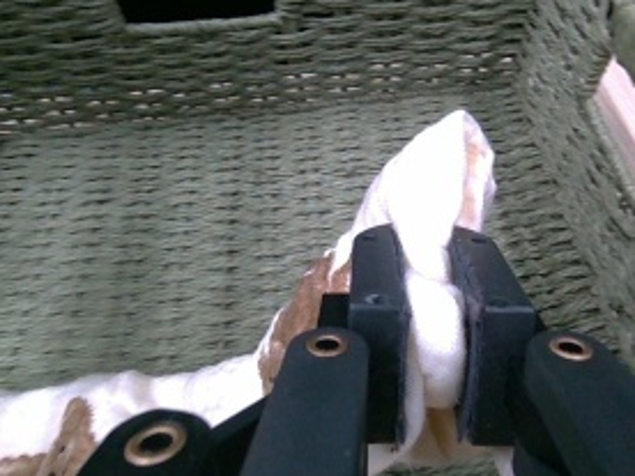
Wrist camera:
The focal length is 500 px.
By my estimate, the surface at (539, 56) is 10.7 inches from the camera.
From the viewpoint of this photo, the surface at (528, 440) is 2.6 inches away.
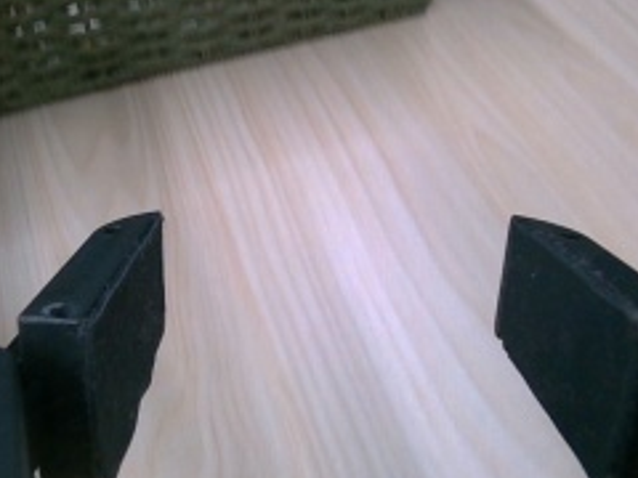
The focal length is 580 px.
By my estimate, the surface at (248, 468) is 7.7 inches from the camera.
From the viewpoint of this photo, the surface at (160, 35) is 10.9 inches away.
